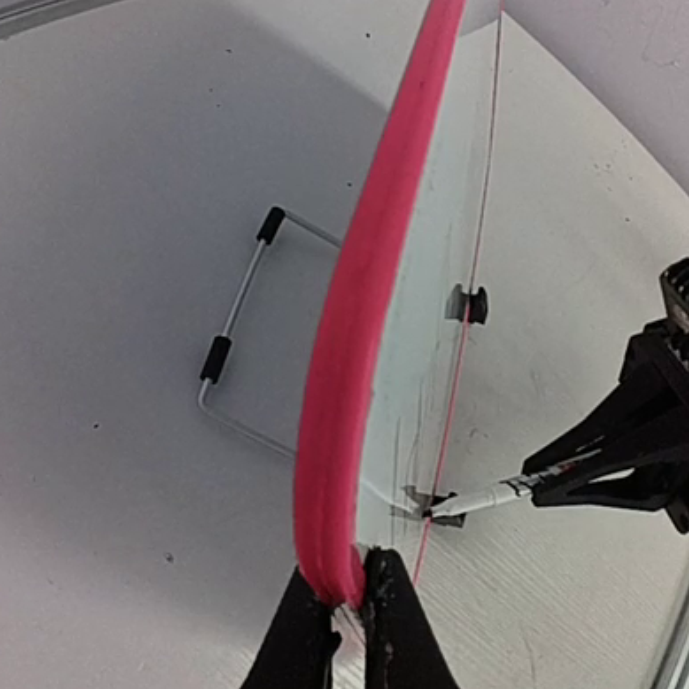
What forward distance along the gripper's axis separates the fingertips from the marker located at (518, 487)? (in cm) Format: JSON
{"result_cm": 12.6}

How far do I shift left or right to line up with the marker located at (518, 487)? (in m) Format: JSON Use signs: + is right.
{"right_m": 0.074}

